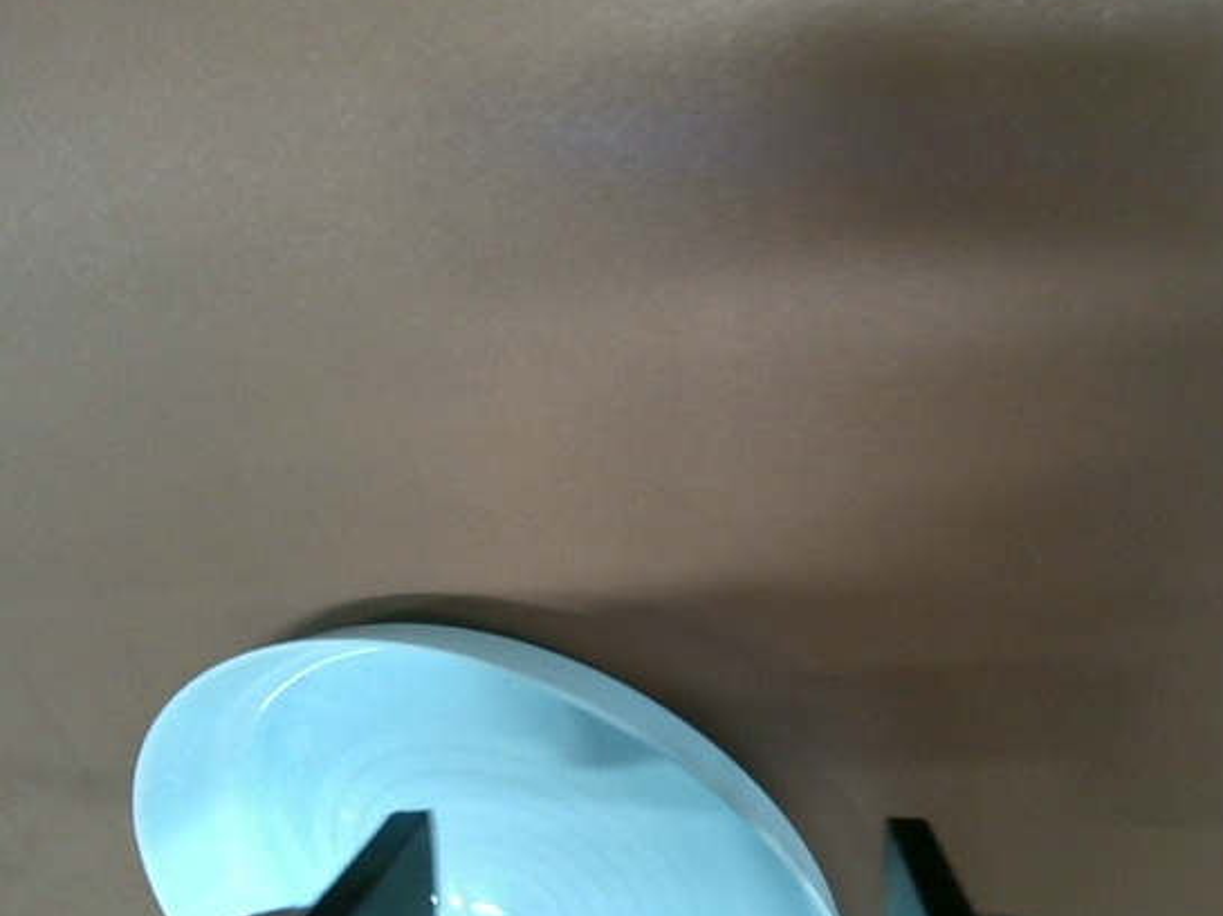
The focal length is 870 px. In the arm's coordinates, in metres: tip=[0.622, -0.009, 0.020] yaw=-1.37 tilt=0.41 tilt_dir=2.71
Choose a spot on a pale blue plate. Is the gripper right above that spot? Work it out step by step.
Pale blue plate: pixel (636, 908)
Where the gripper would land: (698, 767)
Offset right in the picture ≈ -0.017 m
Offset up in the picture ≈ -0.050 m
Picture right, in the arm's axes = (cos(yaw), sin(yaw)) = (cos(-1.37), sin(-1.37)) = (0.199, -0.980)
Picture up, in the arm's axes = (-sin(yaw), cos(yaw)) = (0.980, 0.199)
Move = offset right × picture right + offset up × picture up = -0.017 × (0.199, -0.980) + (-0.050) × (0.980, 0.199) = (-0.052, 0.007) m
New position = tip + move = (0.622, -0.009) + (-0.052, 0.007) = (0.570, -0.002) m
Length of the move = √((-0.052)² + 0.007²) = 0.052 m
Lined up (within 0.02 m)? 0.052 ≥ 0.02, so no
